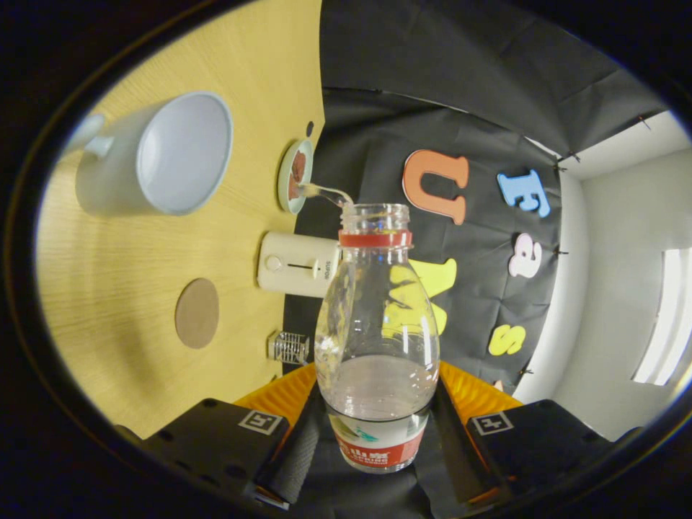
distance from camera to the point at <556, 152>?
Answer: Around 85.8 centimeters.
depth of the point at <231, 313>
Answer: Roughly 36.4 centimeters.
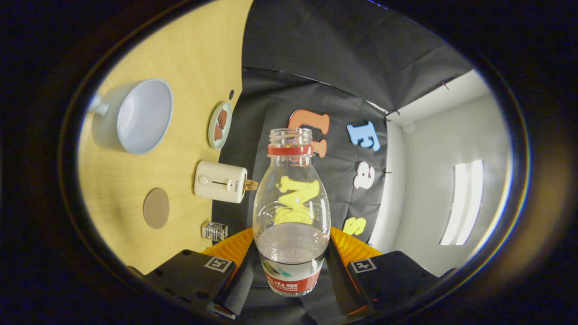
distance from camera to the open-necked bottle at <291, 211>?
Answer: Around 8.9 centimeters.
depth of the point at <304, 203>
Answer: Roughly 9.1 centimeters.
